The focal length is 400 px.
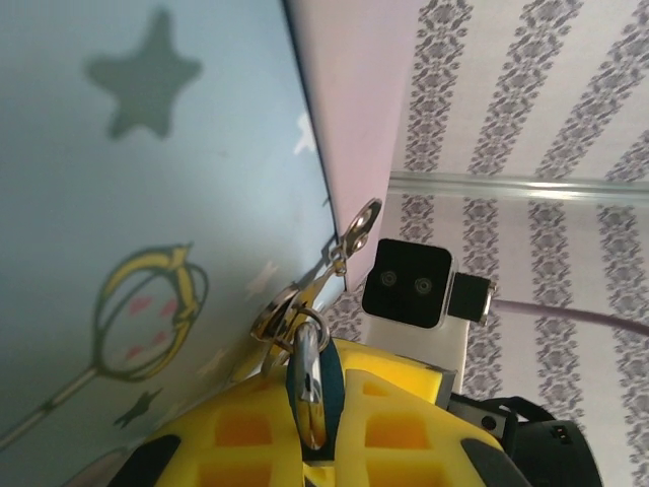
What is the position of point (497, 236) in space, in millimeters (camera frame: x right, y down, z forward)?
(381, -21, 842)

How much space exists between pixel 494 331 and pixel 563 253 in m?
0.22

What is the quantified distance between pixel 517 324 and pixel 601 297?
16.9cm

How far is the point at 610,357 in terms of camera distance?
719mm

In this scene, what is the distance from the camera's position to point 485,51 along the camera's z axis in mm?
590

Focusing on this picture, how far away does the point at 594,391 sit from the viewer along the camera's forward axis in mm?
702

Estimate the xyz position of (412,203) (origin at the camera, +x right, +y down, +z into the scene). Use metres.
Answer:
(0.213, -0.098, 0.903)

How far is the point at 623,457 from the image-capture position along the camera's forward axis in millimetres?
660

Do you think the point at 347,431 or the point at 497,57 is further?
the point at 497,57

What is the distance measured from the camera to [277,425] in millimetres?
69

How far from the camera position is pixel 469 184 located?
0.88m

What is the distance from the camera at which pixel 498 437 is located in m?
0.16

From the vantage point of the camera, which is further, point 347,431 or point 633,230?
point 633,230

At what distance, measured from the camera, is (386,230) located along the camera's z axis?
886 millimetres

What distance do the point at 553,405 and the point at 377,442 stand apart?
79.4 cm

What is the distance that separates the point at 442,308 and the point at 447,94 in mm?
590
